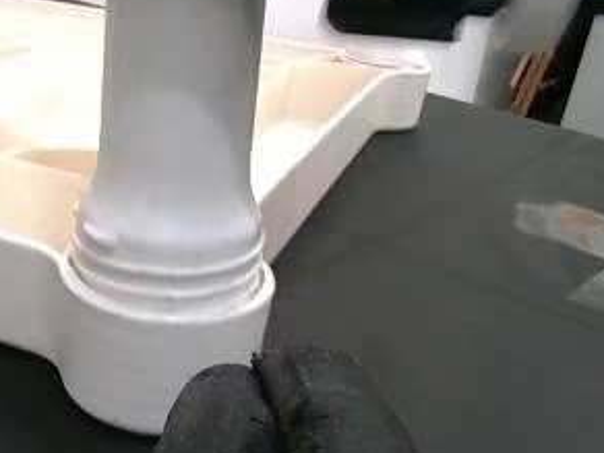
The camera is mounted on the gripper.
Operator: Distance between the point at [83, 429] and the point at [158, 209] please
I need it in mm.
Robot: 73 millimetres
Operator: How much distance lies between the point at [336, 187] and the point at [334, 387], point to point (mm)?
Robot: 381 millimetres
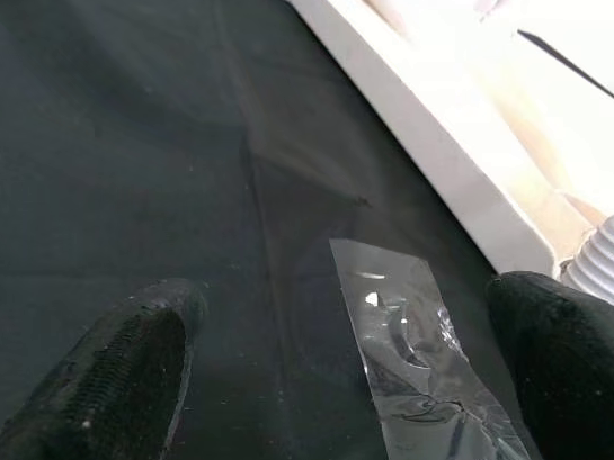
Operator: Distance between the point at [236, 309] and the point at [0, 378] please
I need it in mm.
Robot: 87 millimetres
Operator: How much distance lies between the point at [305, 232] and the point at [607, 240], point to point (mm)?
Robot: 147 millimetres
